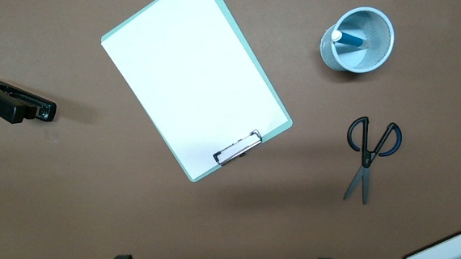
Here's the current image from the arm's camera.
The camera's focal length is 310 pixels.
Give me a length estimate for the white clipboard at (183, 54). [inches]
Roughly 12.2 in

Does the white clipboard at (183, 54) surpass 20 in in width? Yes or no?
No

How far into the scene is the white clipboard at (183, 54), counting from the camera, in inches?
Roughly 21.9 in

